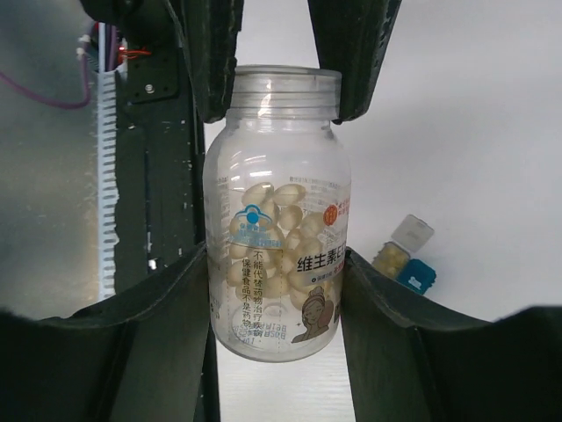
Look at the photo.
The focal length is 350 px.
- Give the 3D distance separating pixel 404,360 and pixel 337,261. I need it in cm. No need to be exact. Number only.
= 5
- the camera and pixel 327,377 more than 15 cm apart?
= Yes
- which one is more distant pixel 404,360 or pixel 254,307
= pixel 254,307
- Which of pixel 337,261 and pixel 299,404 is the camera farther from?
= pixel 299,404
- How far away from the viewer does pixel 343,209 sit? I need it in cm. No need to be exact. Number only.
= 11
- If I'm looking through this camera, how far away is pixel 270,338? I need it in cm. No need to be exact. Number only.
= 11
- What is the true 3D distance from pixel 254,307 to pixel 343,209? I need it in cm. No need to be exact. Number only.
= 4
